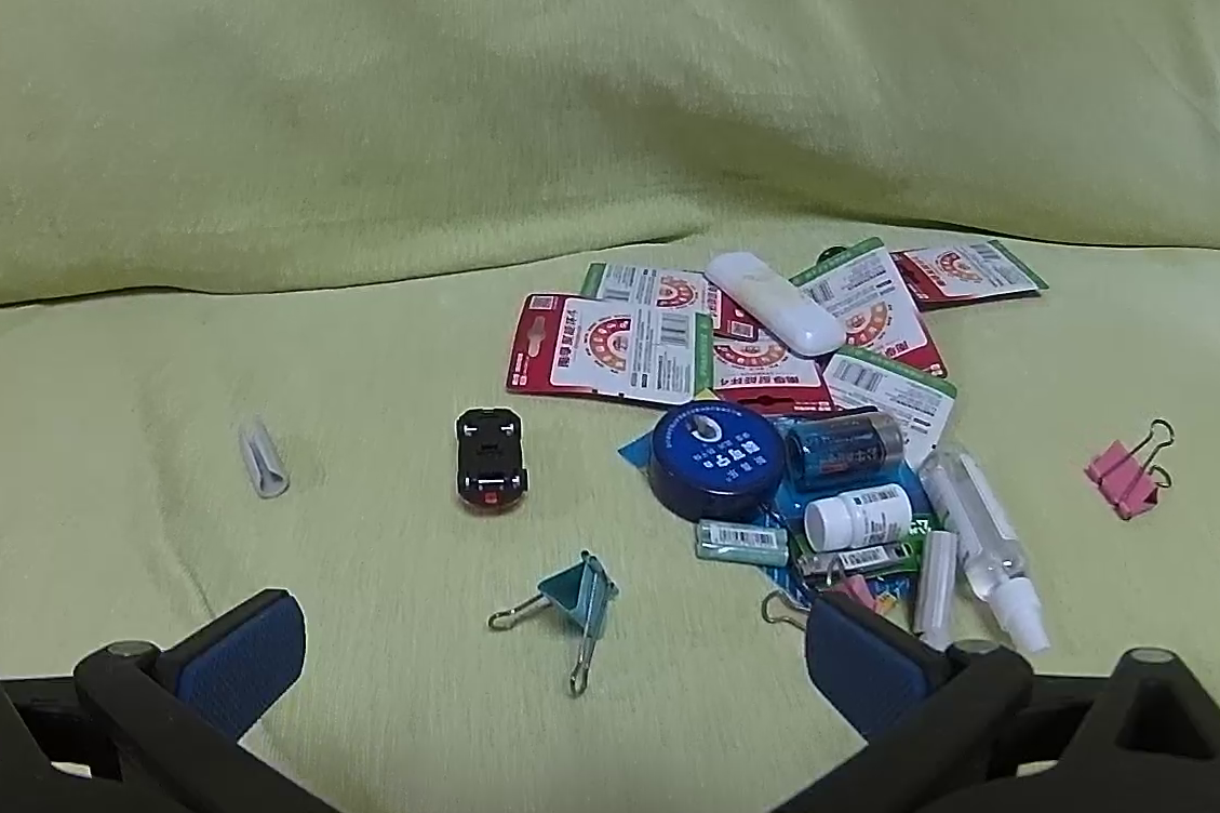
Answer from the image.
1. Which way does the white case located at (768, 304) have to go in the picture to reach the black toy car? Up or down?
Down.
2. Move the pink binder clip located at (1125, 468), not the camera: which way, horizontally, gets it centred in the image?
Left.
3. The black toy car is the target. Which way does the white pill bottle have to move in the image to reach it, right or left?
Left.
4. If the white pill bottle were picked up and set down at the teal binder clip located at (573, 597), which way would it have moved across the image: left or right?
Left.
